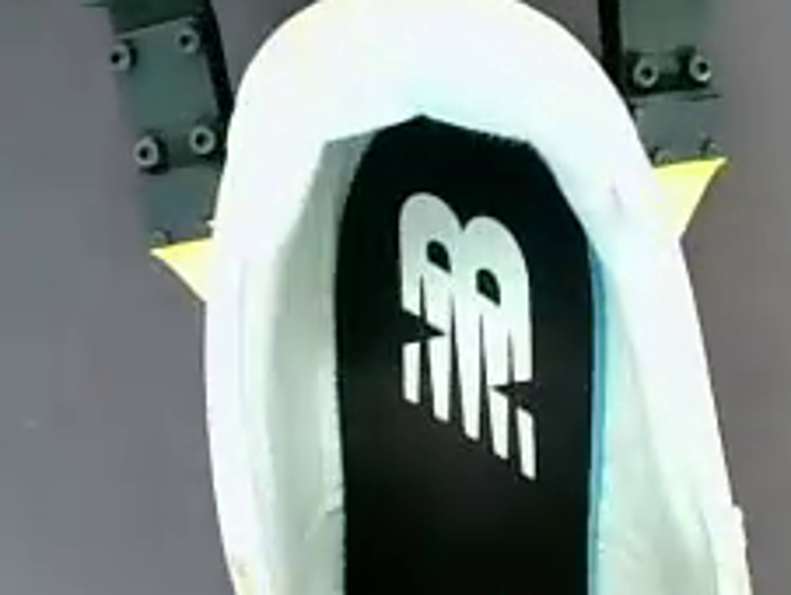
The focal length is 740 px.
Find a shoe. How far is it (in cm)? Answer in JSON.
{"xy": [456, 365], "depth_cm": 15.6}
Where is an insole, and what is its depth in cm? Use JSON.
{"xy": [463, 260], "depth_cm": 15.2}
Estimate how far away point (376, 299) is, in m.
0.157
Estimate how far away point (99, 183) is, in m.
0.193
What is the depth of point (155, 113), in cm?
12.6
